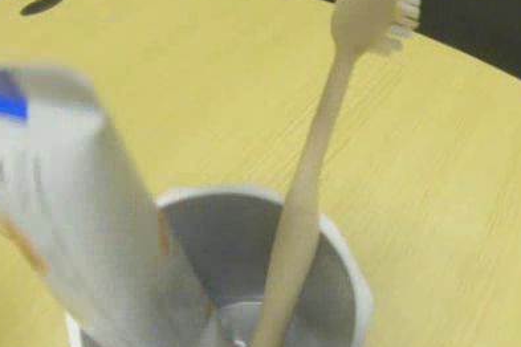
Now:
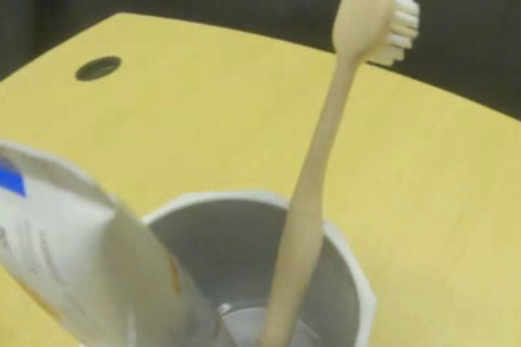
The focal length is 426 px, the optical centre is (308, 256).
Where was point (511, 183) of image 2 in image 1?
[413, 95]
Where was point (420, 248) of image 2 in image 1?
[297, 146]
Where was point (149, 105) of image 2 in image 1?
[76, 34]
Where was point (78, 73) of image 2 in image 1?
[28, 7]
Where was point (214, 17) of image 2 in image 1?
out of view
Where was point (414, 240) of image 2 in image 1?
[291, 139]
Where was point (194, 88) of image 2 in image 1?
[120, 17]
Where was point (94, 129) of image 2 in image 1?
[26, 57]
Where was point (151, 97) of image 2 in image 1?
[81, 27]
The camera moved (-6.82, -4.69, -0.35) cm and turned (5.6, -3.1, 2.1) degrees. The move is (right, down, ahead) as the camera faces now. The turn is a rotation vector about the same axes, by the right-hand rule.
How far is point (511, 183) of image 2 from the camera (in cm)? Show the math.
Same point in image 1: (413, 95)
Lens distortion: too large to triangulate
Depth: about 30.5 cm
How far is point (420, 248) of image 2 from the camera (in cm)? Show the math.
Same point in image 1: (297, 146)
Lens distortion: too large to triangulate
Depth: about 27.1 cm
